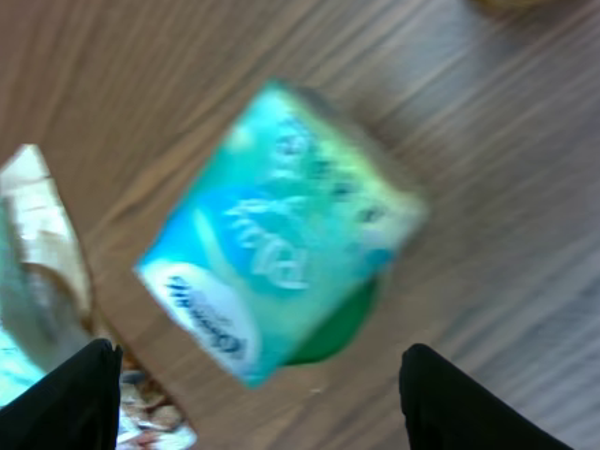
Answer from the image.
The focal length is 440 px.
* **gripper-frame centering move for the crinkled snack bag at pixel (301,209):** 0.7 cm to the right, 2.4 cm up
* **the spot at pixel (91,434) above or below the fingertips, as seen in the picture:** below
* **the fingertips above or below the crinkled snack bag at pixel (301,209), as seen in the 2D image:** below
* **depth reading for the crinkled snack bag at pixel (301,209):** 11.0 cm
